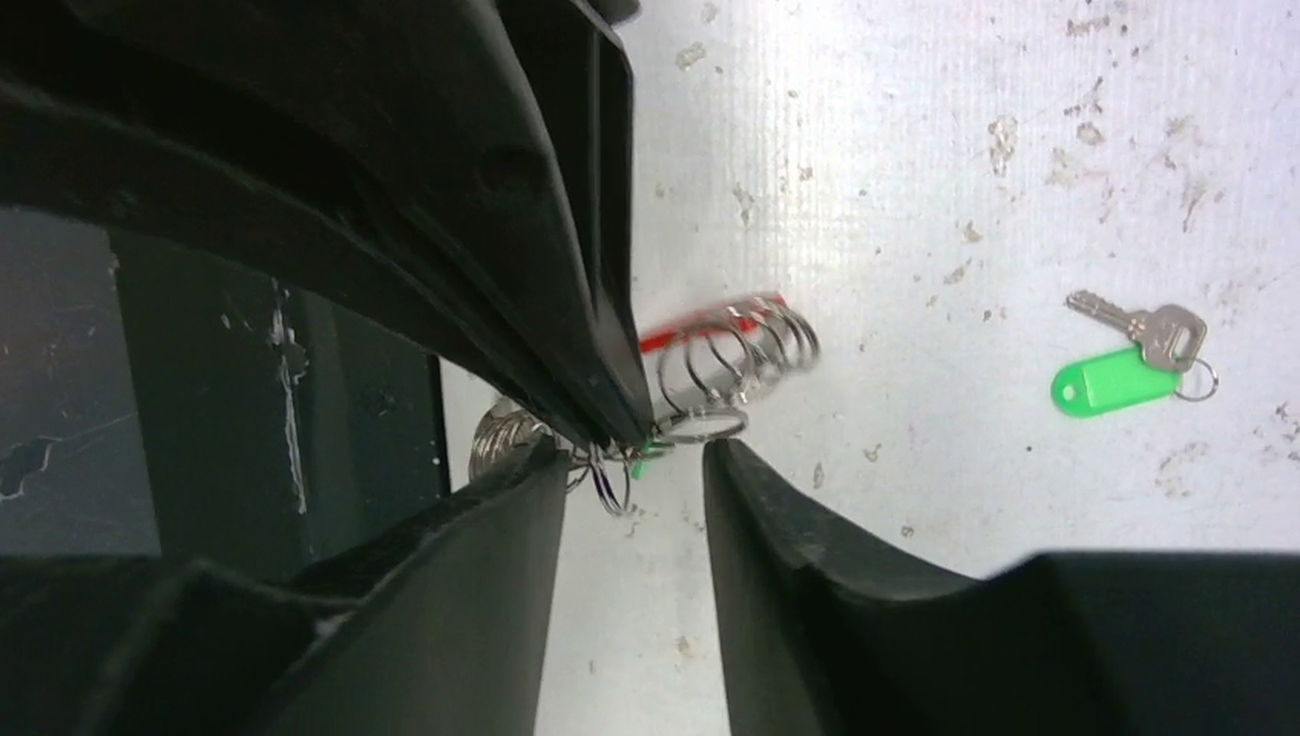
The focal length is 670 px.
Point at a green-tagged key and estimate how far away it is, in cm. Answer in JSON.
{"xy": [1107, 382], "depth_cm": 26.1}
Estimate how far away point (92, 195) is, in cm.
6.5
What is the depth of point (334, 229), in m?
0.079
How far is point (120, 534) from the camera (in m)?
0.300
